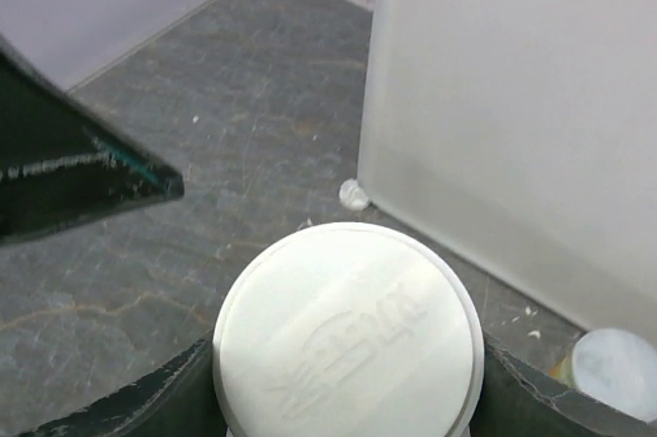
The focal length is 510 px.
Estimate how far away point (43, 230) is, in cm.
18.6
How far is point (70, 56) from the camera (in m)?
0.647
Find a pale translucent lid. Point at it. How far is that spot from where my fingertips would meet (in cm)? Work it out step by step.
Where the fingertips would meet: at (348, 343), depth ≈ 14.9 cm
Pale translucent lid: at (348, 336), depth ≈ 12.0 cm
Ahead = object depth - fingertip depth = 12.0 - 14.9 = -2.9 cm
Right of the fingertips ≈ 0.0 cm
Down from the fingertips ≈ -0.5 cm
Distance = √(ahead² + right² + down²) = √((-2.9)² + 0.0² + (-0.5)²) = 2.9 cm
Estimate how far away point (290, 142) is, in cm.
59.1
